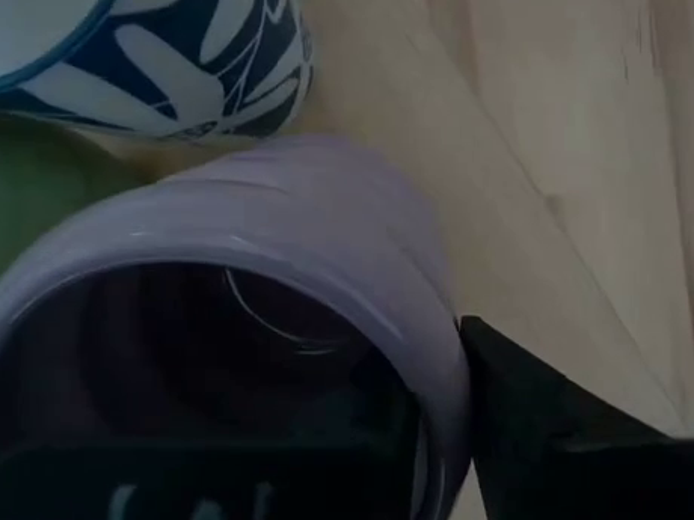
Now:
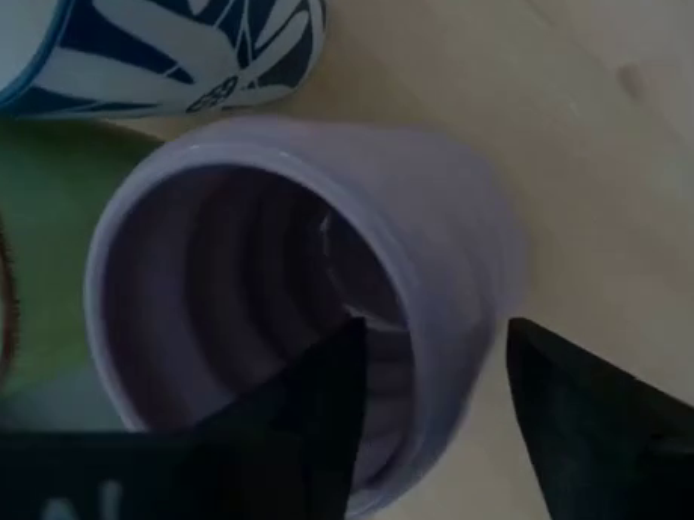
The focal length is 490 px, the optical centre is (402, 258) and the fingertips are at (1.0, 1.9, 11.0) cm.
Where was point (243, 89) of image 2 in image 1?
[218, 133]
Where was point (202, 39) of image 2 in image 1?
[200, 85]
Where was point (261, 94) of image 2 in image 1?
[233, 140]
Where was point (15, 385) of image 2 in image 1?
out of view
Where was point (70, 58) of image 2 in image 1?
[69, 73]
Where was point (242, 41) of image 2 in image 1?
[234, 94]
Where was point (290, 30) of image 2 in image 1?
[278, 93]
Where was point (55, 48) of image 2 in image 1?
[58, 63]
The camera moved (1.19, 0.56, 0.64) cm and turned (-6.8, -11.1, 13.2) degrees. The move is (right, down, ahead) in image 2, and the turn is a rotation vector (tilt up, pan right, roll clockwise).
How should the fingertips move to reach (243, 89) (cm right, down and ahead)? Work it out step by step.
Same point in image 1: (218, 133)
Lens distortion: small
Corrected for the turn = (218, 133) rotated by (6.8, 11.1, -13.2) degrees = (286, 113)
Parallax in x = 286 − 243 = 43 px
Pixels from centre = 286 − 402 = -116 px
Depth = (focal length × move right − pixels from centre × move ahead) ÷ parallax = (490 × 1.19 − (-116) × 0.64) ÷ 43 = (583.1 − (-74.24)) ÷ 43 = 657.34 ÷ 43 = 15.3 cm
Right of the camera = (x − centre x) × depth ÷ focal length = (243 − 402) × 15.3 ÷ 490 = -5.0 cm
Down from the camera = (y − centre y) × depth ÷ focal length = (89 − 258) × 15.3 ÷ 490 = -5.3 cm
Offset = (right, down, depth) − fingertips = (-5.0, -5.3, 15.3) − (1.0, 1.9, 11.0) = (-6.0, -7.2, 4.3) cm
Between the fingers? no
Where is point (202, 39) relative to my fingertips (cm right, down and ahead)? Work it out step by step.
Same point in image 1: (200, 85)
Lens distortion: small
Corrected for the turn = (200, 85) rotated by (6.8, 11.1, -13.2) degrees = (258, 71)
Parallax in x = 258 − 202 = 56 px
Pixels from centre = 258 − 402 = -144 px
Depth = (focal length × move right − pixels from centre × move ahead) ÷ parallax = (490 × 1.19 − (-144) × 0.64) ÷ 56 = (583.1 − (-92.16)) ÷ 56 = 675.26 ÷ 56 = 12.1 cm
Right of the camera = (x − centre x) × depth ÷ focal length = (202 − 402) × 12.1 ÷ 490 = -4.9 cm
Down from the camera = (y − centre y) × depth ÷ focal length = (39 − 258) × 12.1 ÷ 490 = -5.4 cm
Offset = (right, down, depth) − fingertips = (-4.9, -5.4, 12.1) − (1.0, 1.9, 11.0) = (-5.9, -7.3, 1.1) cm
Between the fingers? no
